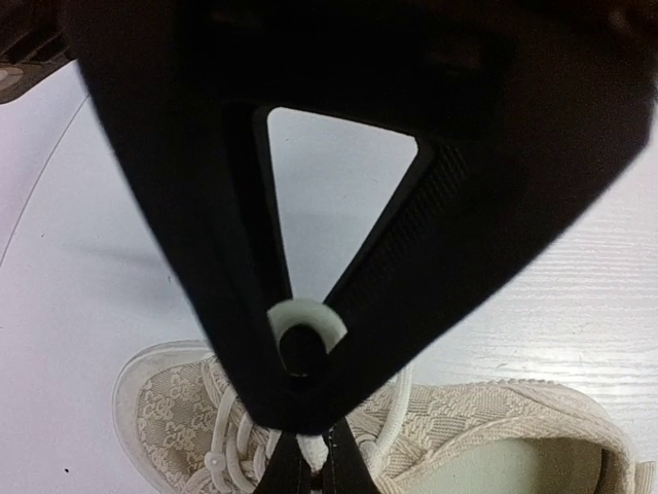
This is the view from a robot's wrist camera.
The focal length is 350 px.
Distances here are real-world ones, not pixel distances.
* **range pixel <56, 265> to pixel <298, 217>:** 26.6 cm
* **range pixel <396, 89> to pixel <208, 350>:** 15.2 cm
* **range pixel <437, 359> to pixel <174, 318>:** 16.8 cm
